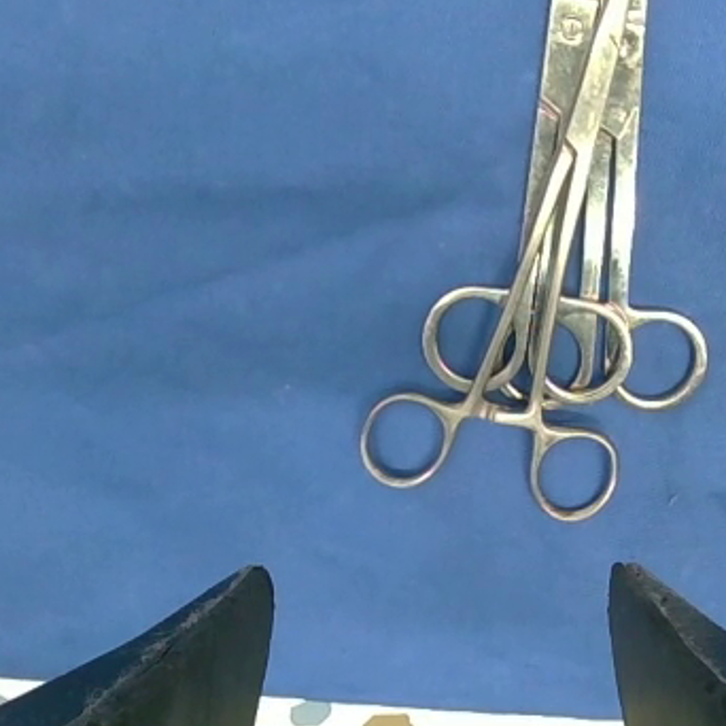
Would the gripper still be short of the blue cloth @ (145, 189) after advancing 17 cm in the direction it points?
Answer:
Nope
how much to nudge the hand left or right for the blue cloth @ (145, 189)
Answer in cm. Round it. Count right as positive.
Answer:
-7
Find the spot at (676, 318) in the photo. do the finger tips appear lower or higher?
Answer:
Lower
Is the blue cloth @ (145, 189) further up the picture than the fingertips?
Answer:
Yep
